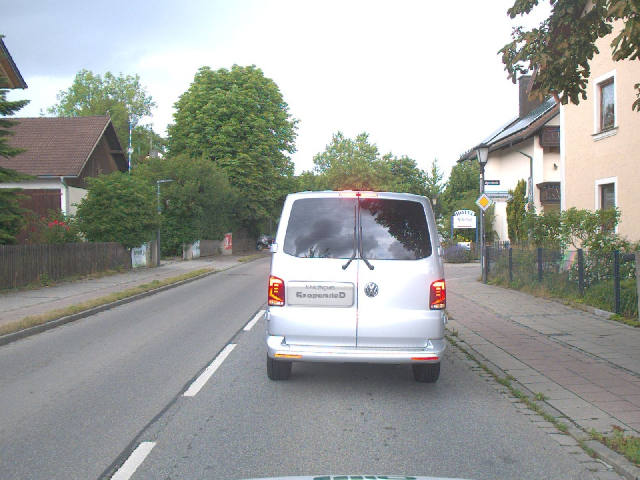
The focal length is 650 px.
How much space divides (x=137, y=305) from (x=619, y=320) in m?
9.70

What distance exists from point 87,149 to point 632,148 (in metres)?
33.2

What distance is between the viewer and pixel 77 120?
43817 millimetres

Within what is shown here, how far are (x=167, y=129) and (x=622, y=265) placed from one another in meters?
43.8

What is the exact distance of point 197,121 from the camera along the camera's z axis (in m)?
49.2

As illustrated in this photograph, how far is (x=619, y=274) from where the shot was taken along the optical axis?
43.5 feet

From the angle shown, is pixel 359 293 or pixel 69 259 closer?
pixel 359 293

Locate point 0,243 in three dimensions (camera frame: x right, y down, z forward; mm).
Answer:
(-7702, 74, 15688)

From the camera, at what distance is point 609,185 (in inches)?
719

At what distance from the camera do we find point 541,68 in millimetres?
6452

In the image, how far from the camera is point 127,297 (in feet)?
49.8

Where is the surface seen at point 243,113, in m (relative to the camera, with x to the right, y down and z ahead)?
(-5.95, -9.28, 49.86)

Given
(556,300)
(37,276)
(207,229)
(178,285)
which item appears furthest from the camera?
(207,229)

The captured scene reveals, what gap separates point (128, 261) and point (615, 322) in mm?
18980

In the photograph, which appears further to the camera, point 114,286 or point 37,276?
point 114,286

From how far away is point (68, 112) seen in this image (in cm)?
4594

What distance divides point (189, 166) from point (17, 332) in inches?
1352

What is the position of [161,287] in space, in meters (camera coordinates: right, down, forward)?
(-4.42, 1.26, 18.15)

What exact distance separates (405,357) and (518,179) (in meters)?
36.7

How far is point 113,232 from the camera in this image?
2423 centimetres

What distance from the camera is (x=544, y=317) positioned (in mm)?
11812

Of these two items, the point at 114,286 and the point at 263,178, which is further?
the point at 263,178

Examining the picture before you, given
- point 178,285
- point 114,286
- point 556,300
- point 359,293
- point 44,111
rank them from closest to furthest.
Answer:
point 359,293, point 556,300, point 114,286, point 178,285, point 44,111
